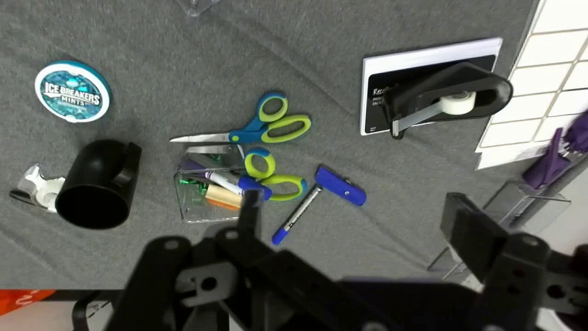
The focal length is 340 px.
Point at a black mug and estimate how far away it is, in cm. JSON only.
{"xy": [97, 162], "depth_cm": 43.4}
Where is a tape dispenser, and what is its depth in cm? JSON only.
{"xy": [459, 74], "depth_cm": 44.4}
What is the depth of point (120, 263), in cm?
65.6
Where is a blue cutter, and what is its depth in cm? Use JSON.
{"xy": [341, 186], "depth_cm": 59.7}
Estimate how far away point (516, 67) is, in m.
0.50
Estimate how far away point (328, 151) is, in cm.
55.6
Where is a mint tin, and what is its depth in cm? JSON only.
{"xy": [72, 92], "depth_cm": 41.6}
